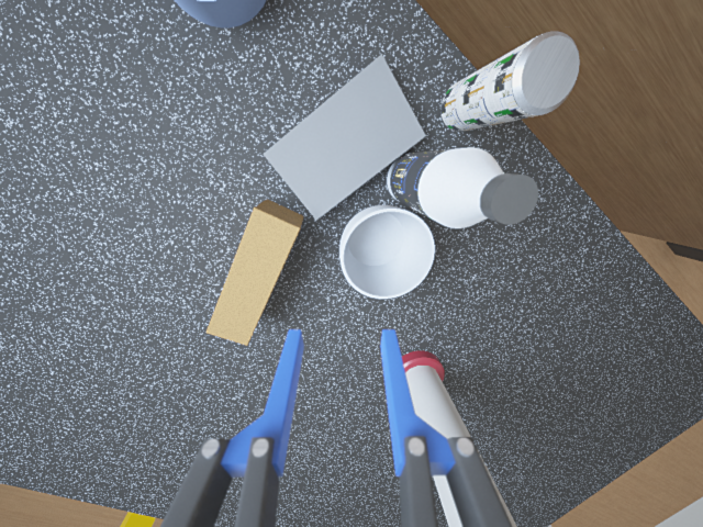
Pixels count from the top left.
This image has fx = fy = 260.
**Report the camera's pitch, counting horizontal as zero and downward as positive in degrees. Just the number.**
68

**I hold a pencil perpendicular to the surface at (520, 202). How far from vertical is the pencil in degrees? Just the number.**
0

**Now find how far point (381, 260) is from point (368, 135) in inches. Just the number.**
6

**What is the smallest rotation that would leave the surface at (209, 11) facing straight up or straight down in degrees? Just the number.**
90

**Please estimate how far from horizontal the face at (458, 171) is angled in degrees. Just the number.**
64

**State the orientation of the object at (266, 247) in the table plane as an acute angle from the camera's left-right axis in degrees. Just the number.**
63

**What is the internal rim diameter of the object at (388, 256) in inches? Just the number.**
4

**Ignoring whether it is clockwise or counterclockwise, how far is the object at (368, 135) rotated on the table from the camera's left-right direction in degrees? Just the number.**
36

